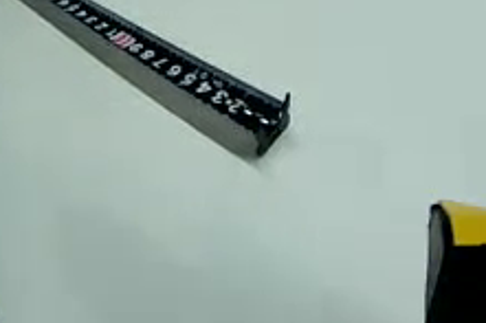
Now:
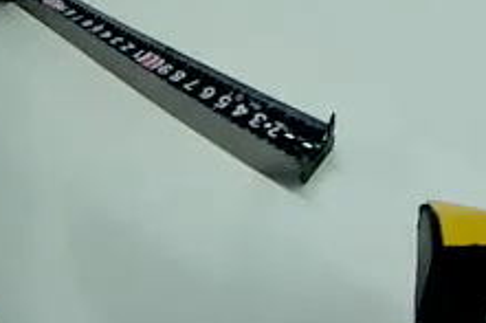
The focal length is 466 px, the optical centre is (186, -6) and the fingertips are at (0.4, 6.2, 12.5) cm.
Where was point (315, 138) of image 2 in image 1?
[272, 115]
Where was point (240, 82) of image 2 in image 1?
[204, 61]
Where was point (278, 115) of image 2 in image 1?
[238, 93]
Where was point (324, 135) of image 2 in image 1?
[280, 112]
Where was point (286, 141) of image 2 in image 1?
[246, 117]
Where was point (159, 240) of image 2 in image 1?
[128, 207]
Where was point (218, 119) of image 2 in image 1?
[184, 95]
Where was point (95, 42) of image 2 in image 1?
[71, 21]
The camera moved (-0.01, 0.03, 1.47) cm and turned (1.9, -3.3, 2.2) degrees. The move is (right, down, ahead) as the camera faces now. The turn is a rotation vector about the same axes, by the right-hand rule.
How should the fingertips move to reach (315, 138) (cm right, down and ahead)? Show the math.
In image 1: (272, 115)
Lens distortion: too large to triangulate
Depth: about 17.9 cm
Right of the camera: about 5.3 cm
Down from the camera: about 5.9 cm
From the fingertips = (right, down, depth) - fingertips = (5.3, 5.9, 17.9) - (0.4, 6.2, 12.5) = (4.9, -0.3, 5.4) cm
Between the fingers? no
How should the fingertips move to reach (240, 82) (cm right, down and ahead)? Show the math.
In image 1: (204, 61)
Lens distortion: small
With the camera's turn undone = (204, 61) rotated by (-1.9, 3.3, -2.2) degrees = (234, 76)
Shift in x = 234 - 240 = -6 px, too small to triangulate
Depth: about 21.4 cm
Right of the camera = (x - centre x) * depth / focal length = (240 - 186) * 21.4 / 466 = 2.5 cm
Down from the camera = (y - centre y) * depth / focal length = (82 - (-6)) * 21.4 / 466 = 4.0 cm
From the fingertips = (right, down, depth) - fingertips = (2.5, 4.0, 21.4) - (0.4, 6.2, 12.5) = (2.1, -2.2, 8.9) cm
Between the fingers? no
